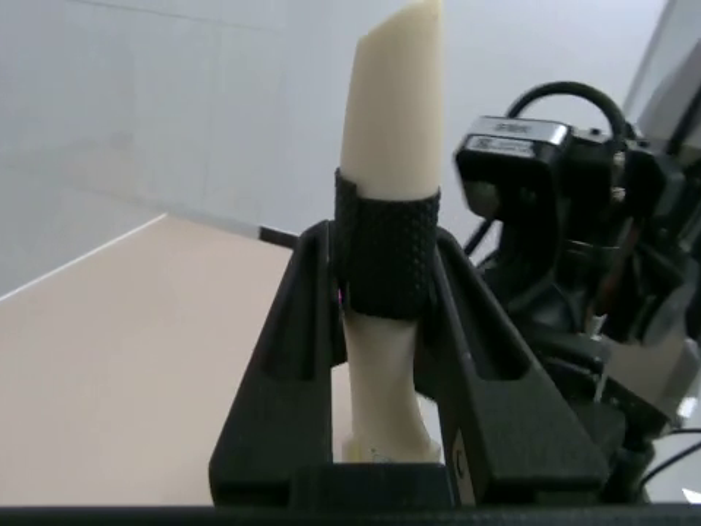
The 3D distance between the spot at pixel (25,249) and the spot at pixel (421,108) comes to 30 inches.
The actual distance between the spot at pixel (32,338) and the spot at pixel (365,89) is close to 26 inches.
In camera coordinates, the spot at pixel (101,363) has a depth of 23 inches.
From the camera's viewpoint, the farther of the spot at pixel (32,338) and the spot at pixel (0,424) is the spot at pixel (32,338).
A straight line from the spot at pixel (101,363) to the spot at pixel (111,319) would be 4 inches long.
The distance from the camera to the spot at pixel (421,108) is 3 inches.
